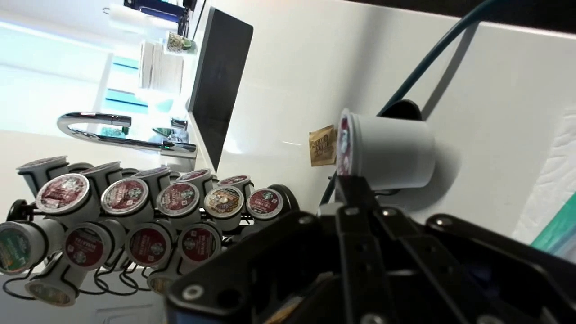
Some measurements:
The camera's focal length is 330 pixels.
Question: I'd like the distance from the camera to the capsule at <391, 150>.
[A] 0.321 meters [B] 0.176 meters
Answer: B

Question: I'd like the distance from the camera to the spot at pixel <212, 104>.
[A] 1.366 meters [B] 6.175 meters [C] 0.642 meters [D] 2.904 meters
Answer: A

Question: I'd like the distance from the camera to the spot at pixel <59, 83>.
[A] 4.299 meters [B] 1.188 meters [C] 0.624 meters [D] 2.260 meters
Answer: D

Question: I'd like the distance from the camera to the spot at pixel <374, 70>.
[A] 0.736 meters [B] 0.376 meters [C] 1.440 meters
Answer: B

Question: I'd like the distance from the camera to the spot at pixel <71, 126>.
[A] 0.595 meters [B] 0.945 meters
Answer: B

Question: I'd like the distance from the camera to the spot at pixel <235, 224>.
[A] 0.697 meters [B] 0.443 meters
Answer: B

